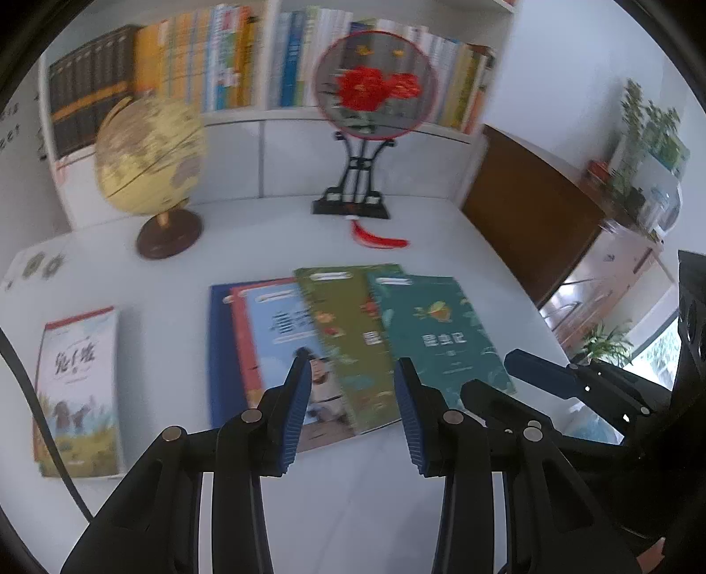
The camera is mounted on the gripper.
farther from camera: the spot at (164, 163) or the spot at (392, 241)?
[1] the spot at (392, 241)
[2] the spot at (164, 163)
1
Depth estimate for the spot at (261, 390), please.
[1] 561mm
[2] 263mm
2
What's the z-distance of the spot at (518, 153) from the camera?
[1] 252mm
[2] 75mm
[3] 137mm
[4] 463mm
4
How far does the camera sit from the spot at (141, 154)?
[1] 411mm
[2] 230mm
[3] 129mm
2
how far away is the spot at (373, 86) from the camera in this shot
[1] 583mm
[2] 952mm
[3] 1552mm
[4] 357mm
4
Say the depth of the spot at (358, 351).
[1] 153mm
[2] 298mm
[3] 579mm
2
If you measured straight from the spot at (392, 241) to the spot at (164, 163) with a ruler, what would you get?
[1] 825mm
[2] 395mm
2
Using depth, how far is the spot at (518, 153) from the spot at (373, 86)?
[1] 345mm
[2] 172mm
1
